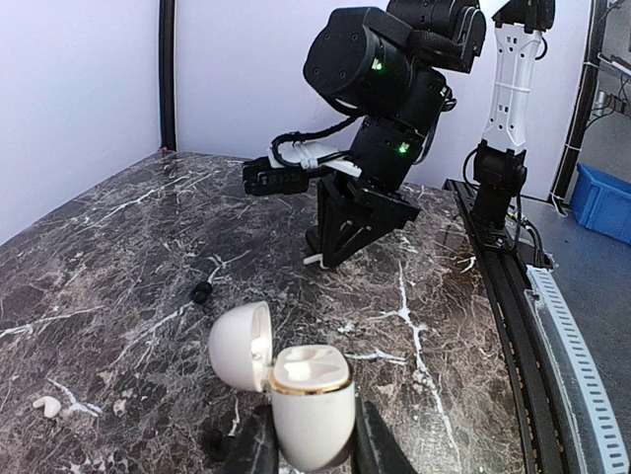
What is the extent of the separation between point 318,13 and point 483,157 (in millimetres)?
466

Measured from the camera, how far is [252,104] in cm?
76.6

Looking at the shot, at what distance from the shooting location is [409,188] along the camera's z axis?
0.670 m

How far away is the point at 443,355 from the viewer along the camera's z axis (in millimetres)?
299

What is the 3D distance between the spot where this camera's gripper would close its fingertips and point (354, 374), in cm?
19.9

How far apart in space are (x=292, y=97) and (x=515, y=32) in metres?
0.509

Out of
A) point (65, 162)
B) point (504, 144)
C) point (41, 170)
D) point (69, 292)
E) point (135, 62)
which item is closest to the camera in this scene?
point (69, 292)

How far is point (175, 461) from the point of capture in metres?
0.192

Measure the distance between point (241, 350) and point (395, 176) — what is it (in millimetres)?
231

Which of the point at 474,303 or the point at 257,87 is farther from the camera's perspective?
the point at 257,87

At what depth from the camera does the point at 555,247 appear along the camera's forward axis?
49.6 cm

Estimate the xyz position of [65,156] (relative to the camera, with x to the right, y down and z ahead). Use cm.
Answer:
(-46.8, -15.8, 52.6)

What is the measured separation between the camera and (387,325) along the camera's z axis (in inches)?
13.11

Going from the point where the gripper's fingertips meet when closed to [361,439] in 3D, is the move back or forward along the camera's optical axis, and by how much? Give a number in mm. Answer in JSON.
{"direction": "back", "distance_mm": 22}

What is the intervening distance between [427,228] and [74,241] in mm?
544

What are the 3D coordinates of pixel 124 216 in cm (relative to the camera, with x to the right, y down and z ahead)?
(-29.1, -3.5, 48.5)

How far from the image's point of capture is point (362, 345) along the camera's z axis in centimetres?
30.9

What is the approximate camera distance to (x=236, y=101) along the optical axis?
2.533ft

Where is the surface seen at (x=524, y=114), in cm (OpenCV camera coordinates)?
(32.5, -18.6, 41.2)

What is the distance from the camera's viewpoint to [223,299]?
34.9cm

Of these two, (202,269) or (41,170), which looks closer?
(202,269)

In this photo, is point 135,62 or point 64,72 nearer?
point 64,72

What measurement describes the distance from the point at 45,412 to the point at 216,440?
151 millimetres

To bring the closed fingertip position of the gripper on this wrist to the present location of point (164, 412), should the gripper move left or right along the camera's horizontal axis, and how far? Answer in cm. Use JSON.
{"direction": "left", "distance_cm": 11.5}

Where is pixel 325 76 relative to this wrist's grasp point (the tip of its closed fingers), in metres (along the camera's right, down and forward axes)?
(0.010, -0.163, 0.119)

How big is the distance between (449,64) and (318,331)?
26.6cm

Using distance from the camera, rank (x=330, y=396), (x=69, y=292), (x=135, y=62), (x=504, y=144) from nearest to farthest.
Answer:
(x=330, y=396), (x=69, y=292), (x=504, y=144), (x=135, y=62)
